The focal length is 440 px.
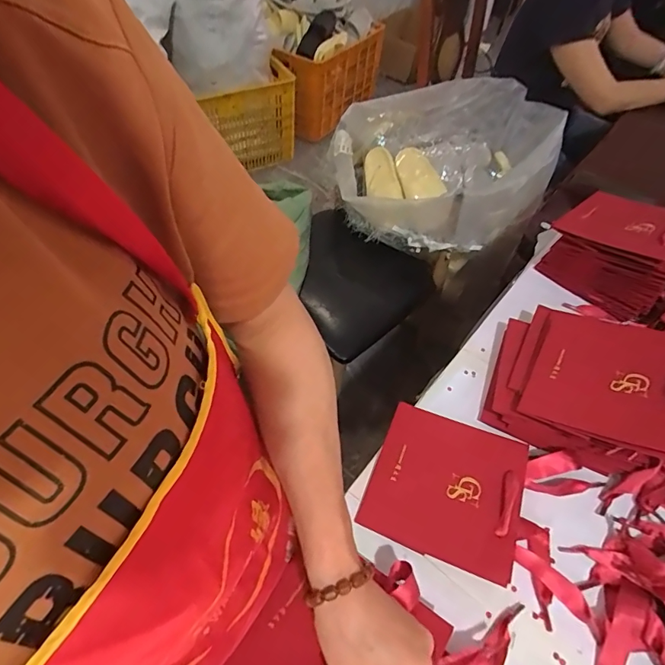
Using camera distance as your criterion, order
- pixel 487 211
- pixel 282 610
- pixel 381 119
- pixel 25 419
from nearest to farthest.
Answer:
pixel 25 419 → pixel 282 610 → pixel 487 211 → pixel 381 119

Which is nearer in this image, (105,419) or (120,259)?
(105,419)

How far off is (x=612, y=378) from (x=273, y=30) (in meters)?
2.54

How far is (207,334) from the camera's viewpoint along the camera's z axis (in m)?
0.21

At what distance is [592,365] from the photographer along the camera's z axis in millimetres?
475

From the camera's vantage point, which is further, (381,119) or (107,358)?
(381,119)

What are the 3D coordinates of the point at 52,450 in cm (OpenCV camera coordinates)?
(-9.1, 3.8, 14.1)

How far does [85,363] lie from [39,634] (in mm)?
88

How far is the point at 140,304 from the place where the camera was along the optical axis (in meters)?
0.17

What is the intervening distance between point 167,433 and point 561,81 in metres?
1.68

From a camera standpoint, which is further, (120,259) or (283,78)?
(283,78)

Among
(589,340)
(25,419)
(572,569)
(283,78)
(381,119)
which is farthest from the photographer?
(283,78)

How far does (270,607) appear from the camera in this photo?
0.37 metres

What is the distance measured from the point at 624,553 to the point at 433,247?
2.797 ft

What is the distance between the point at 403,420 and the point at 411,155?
95.2 cm

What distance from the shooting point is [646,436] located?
0.40 meters

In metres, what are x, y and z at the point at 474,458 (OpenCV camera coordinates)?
(0.143, 0.128, 0.446)

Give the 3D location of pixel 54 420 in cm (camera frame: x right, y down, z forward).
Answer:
(-9.1, 2.9, 14.1)

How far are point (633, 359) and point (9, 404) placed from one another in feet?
1.75

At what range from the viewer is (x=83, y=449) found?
0.476 ft

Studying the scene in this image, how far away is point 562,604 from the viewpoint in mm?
390

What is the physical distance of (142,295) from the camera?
0.578 feet

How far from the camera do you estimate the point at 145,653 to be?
0.20m
